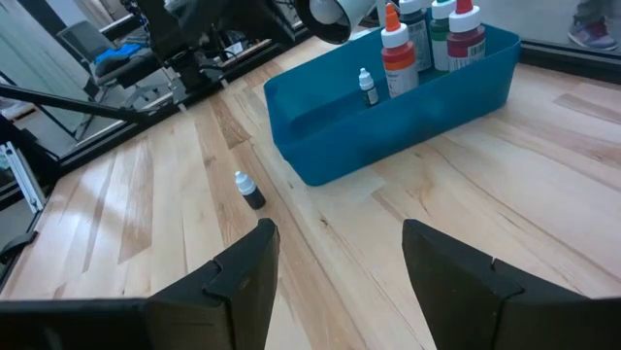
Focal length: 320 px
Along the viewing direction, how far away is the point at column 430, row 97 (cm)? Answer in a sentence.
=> The range from the camera to the point at column 430, row 97 is 29.9 centimetres.
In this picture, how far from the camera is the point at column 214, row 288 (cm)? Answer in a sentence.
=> Judging by eye, the point at column 214, row 288 is 6.2 centimetres from the camera.
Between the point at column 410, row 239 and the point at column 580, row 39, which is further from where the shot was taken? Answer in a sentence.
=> Of the point at column 580, row 39 and the point at column 410, row 239, the one farther from the camera is the point at column 580, row 39.
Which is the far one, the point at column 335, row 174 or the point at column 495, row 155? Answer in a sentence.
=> Of the point at column 335, row 174 and the point at column 495, row 155, the more distant from the viewpoint is the point at column 335, row 174.
